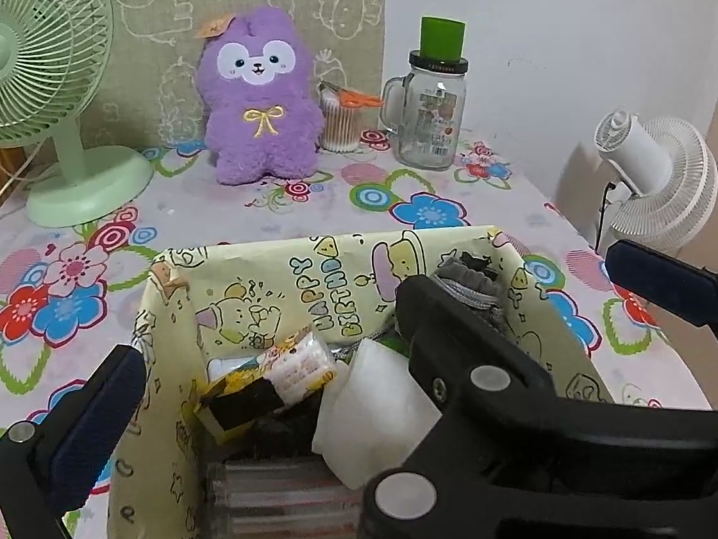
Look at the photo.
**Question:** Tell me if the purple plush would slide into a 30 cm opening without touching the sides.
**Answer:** Yes.

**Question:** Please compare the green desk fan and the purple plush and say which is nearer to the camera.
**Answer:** green desk fan

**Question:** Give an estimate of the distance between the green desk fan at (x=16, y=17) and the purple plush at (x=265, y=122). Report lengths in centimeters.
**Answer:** 27.9

